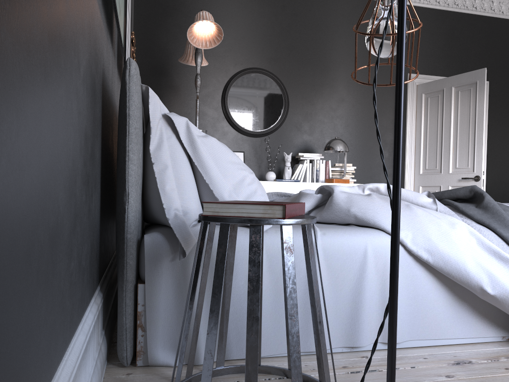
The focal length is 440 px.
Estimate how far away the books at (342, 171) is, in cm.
595.0
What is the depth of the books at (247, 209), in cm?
152.9
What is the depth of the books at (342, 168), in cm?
595.6
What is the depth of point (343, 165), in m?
5.919
